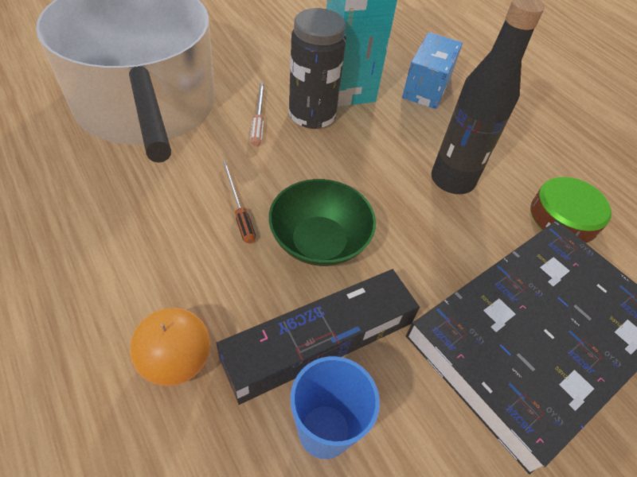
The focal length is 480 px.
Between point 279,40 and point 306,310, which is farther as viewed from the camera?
point 279,40

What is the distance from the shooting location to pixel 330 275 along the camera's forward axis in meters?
0.526

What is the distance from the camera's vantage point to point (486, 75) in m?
0.495

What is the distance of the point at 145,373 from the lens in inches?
15.96

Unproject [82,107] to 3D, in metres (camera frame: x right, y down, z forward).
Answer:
(-0.289, -0.160, 0.590)

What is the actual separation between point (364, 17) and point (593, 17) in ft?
1.935

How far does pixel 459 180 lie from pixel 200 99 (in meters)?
0.348

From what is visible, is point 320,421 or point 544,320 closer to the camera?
point 320,421

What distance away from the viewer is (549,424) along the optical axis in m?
0.416

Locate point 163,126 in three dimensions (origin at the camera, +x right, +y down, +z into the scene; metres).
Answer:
(-0.145, -0.105, 0.453)

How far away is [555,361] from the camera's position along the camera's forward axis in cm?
45.2

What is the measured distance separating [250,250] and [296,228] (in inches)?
2.34

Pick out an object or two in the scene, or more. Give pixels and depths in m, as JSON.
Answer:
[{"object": "screwdriver", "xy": [242, 215], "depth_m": 0.548}, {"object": "book", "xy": [536, 343], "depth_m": 0.462}, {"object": "bowl", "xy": [322, 222], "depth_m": 0.565}, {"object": "pot", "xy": [131, 44], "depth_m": 0.713}]

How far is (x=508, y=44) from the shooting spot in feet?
1.537

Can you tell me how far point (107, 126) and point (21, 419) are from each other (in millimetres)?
350

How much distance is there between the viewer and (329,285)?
51.8cm

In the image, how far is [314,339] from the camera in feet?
1.441

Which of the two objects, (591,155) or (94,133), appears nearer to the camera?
(94,133)
